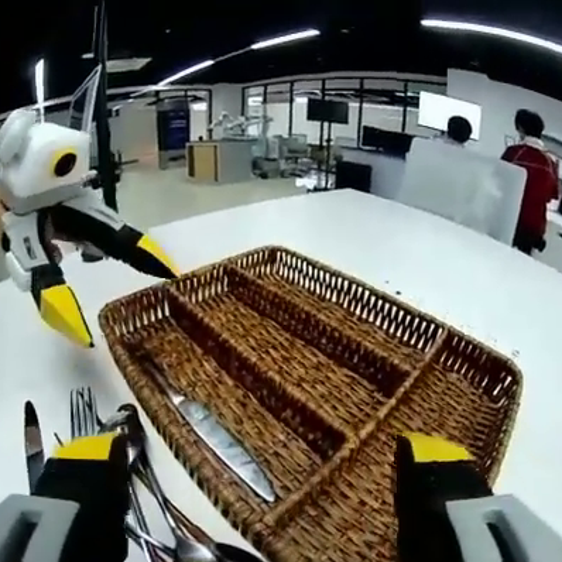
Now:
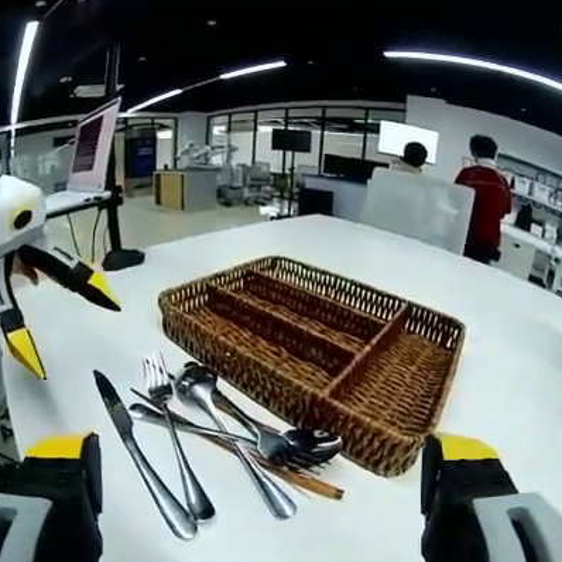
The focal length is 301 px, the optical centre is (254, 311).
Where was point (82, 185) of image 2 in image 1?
hidden
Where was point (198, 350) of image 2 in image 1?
[134, 392]
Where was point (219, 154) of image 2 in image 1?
[254, 125]
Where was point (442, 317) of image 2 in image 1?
[493, 356]
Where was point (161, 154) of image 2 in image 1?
[195, 126]
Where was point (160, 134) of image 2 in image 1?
[194, 106]
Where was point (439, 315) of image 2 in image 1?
[489, 353]
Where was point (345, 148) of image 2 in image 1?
[384, 121]
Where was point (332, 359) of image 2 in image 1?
[314, 430]
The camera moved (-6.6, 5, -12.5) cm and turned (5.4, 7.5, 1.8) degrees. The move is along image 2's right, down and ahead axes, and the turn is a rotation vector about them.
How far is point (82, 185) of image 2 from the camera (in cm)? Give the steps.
Same point in image 1: hidden, so can't triangulate
Estimated depth ≈ 66.7 cm
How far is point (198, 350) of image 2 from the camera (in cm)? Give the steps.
Same point in image 1: (134, 392)
Lens distortion: too large to triangulate
Estimated depth ≈ 34.0 cm
